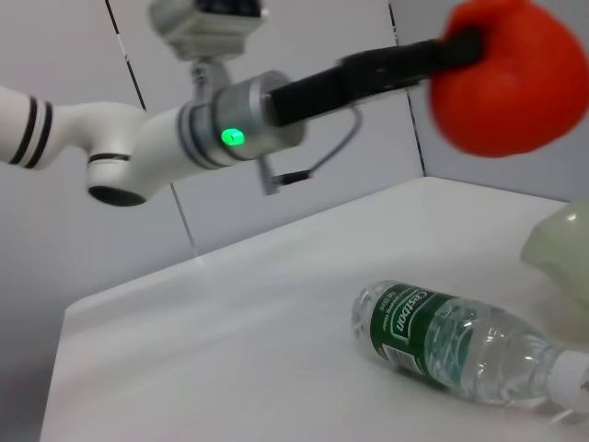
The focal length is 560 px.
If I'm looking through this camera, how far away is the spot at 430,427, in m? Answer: Approx. 0.361 metres.
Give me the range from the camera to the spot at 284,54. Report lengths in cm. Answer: Approx. 83.3 centimetres.
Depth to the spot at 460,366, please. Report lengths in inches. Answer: Approx. 14.0 inches.
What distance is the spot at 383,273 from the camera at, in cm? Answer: Approx. 61.2 centimetres.
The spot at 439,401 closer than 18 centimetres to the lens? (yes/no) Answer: No.
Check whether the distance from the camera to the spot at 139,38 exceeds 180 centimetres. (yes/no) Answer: No.
